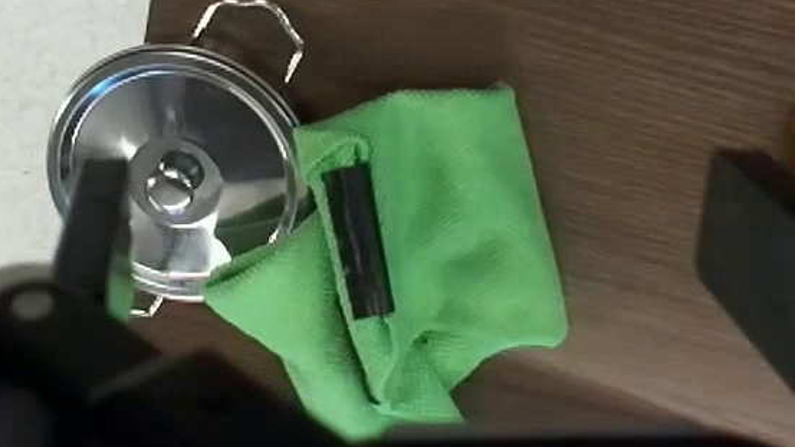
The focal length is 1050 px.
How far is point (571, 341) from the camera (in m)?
0.42
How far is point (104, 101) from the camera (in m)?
0.40
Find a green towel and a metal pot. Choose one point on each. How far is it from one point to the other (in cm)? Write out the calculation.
Green towel: at (380, 368), depth ≈ 38.6 cm
Metal pot: at (168, 109), depth ≈ 39.3 cm
Offset in the image plane ≈ 12.3 cm
Depth offset = 39.3 − 38.6 = 0.7 cm
Straight-line distance = √(offset in the image plane² + depth offset²) = √(12.3² + 0.7²) = 12.3 cm
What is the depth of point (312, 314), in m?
0.40
